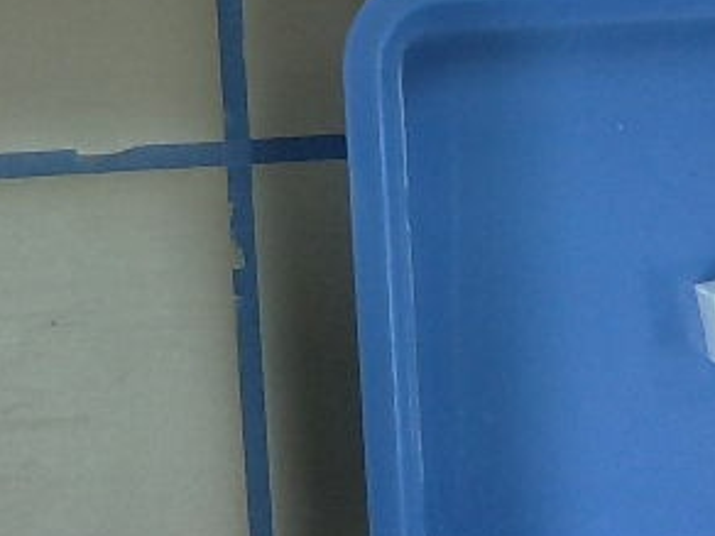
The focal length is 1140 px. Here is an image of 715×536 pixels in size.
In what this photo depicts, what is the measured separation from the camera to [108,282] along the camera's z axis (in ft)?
1.485

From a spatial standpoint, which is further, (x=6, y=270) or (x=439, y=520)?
(x=439, y=520)

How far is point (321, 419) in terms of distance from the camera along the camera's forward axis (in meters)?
0.471

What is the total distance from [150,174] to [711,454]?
0.254 meters

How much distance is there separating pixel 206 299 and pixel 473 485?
0.437 feet

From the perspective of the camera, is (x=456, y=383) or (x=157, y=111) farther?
(x=456, y=383)

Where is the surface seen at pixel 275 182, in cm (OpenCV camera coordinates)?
(-3.3, -3.4, 45.2)

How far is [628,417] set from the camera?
48.1cm

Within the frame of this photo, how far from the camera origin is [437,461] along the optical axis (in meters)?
0.477

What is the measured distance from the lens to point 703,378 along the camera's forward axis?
18.95 inches

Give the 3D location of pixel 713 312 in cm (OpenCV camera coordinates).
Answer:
(13.6, 1.6, 45.7)

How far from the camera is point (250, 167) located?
1.476 ft

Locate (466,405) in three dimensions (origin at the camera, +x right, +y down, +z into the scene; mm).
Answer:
(43, 55, 474)

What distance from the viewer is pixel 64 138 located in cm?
44.0

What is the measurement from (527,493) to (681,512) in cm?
6.4

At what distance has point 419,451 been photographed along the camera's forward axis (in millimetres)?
474

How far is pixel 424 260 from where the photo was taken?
1.514ft

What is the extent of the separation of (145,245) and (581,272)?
0.175 m

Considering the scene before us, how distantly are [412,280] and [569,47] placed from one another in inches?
4.35

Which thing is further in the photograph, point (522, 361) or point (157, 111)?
point (522, 361)

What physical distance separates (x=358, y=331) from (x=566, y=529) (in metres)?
0.129
